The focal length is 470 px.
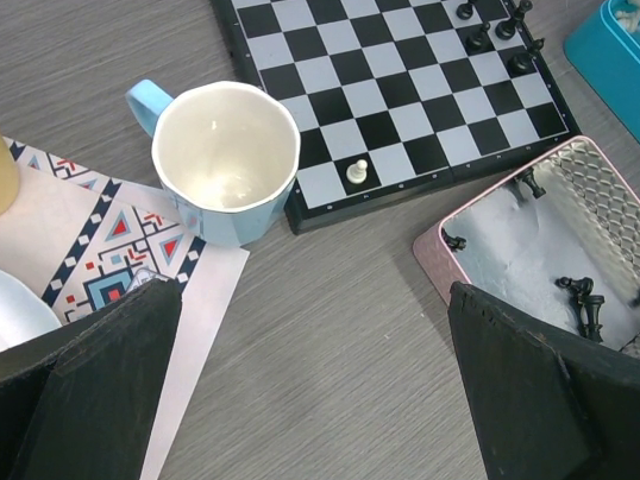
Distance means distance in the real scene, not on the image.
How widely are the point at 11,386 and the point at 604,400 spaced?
0.089m

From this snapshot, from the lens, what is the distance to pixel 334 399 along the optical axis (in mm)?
344

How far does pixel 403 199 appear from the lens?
0.387m

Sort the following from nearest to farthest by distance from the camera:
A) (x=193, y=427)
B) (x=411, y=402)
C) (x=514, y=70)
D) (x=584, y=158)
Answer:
(x=193, y=427), (x=411, y=402), (x=584, y=158), (x=514, y=70)

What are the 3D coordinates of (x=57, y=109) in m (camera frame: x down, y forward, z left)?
(-0.103, 0.367, 0.208)

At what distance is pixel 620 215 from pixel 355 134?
23.9 cm

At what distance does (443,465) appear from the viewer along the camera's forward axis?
0.344m

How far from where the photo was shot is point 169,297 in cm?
14.1

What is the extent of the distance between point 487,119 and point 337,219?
0.548ft

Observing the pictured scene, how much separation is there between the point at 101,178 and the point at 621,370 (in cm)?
36.1

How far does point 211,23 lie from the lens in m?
0.409

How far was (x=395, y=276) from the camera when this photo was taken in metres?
0.377

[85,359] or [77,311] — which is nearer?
[85,359]

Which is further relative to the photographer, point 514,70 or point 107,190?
point 514,70

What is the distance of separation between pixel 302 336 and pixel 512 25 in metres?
0.342

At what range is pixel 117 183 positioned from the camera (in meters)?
0.358

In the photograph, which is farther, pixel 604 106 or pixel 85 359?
pixel 604 106

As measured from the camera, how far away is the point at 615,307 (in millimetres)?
398

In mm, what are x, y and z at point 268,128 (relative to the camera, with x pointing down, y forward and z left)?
(-70, 295, 33)

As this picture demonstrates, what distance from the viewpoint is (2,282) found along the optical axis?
0.961 feet

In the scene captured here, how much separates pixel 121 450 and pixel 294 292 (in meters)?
0.254

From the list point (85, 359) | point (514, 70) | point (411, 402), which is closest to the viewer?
point (85, 359)

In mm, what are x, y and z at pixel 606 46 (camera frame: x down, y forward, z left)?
(-180, 427, -267)
